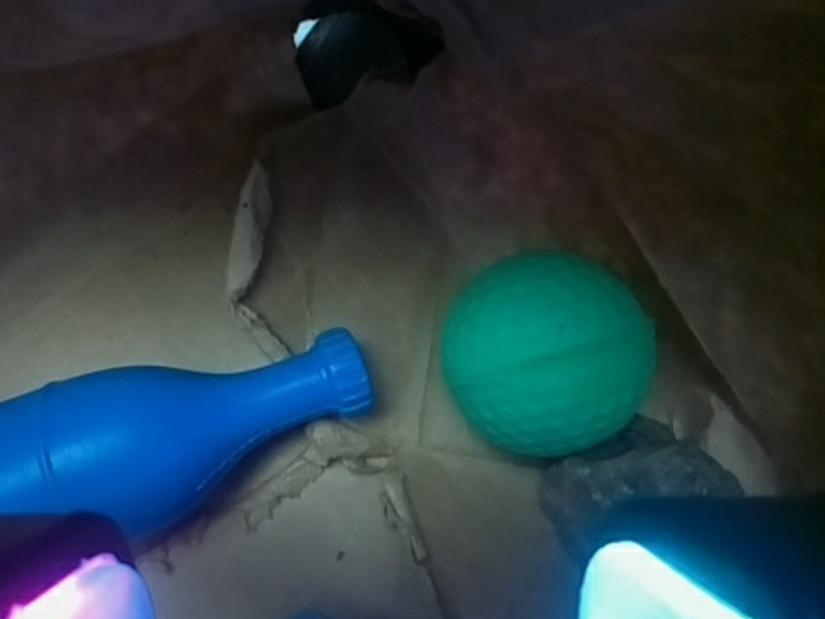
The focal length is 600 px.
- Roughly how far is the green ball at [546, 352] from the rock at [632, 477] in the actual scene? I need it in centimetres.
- Approx. 2.7 cm.
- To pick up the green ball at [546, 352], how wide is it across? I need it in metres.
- Approx. 0.040 m.
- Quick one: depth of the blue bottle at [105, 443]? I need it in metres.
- Approx. 0.105 m.
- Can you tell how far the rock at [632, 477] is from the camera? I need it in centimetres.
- Approx. 10.4 cm.
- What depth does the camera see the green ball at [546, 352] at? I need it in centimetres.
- Approx. 10.5 cm.
